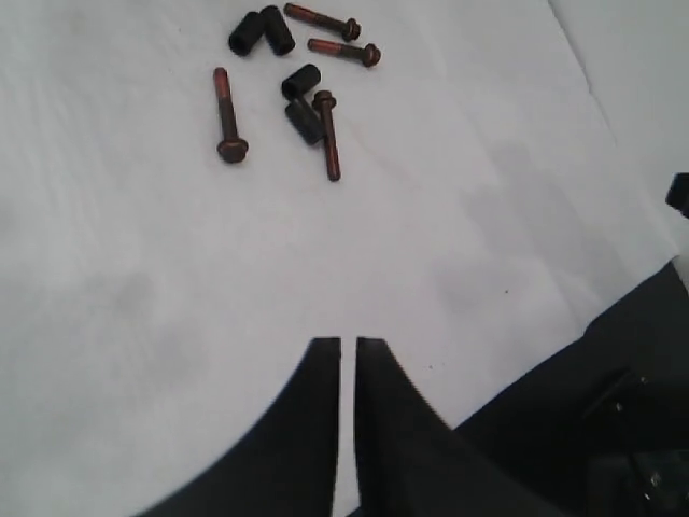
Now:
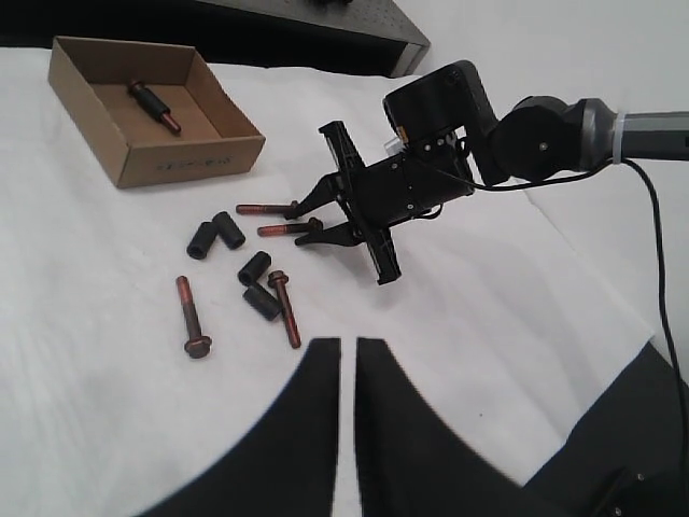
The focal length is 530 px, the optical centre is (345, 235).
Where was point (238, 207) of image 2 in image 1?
[287, 6]
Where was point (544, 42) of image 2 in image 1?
out of view
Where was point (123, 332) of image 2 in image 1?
[151, 113]
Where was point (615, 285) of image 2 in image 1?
[653, 198]
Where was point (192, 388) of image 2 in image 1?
[222, 193]
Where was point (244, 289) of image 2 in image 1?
[287, 103]
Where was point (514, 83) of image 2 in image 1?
out of view
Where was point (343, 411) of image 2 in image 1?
[374, 256]
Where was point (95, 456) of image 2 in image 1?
[111, 237]
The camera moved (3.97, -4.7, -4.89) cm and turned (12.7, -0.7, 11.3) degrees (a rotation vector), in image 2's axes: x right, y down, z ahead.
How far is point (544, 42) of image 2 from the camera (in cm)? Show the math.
Same point in image 1: out of view, so can't triangulate
Estimated depth ≈ 83.0 cm
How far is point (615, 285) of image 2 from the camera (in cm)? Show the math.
Same point in image 1: (653, 198)
Lens distortion: small
Corrected for the turn = (653, 198) rotated by (-12.7, 0.7, -11.3) degrees = (659, 255)
Parallax in x = 659 - 615 = 44 px
Pixels from centre = 659 - 345 = 314 px
Depth = (focal length * move right - pixels from centre * move ahead) / parallax = (530 * 3.97 - 314 * (-4.89)) / 44 = (2104.1 - (-1535.46)) / 44 = 3639.56 / 44 = 82.7 cm
